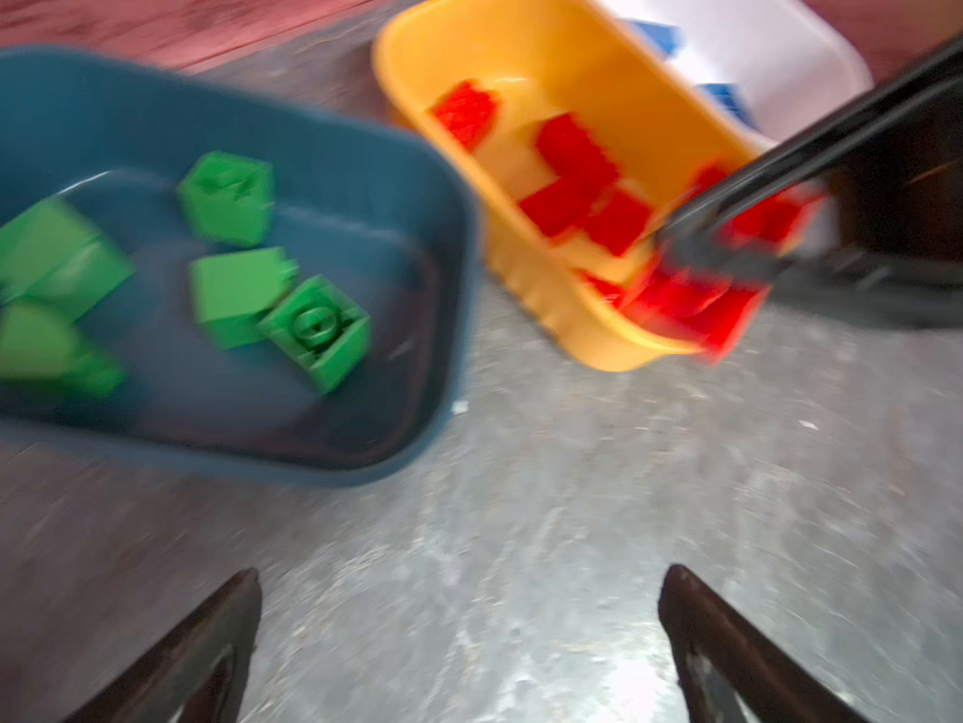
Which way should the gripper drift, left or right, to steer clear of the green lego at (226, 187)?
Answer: right
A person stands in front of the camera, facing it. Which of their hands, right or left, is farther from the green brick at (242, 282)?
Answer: left
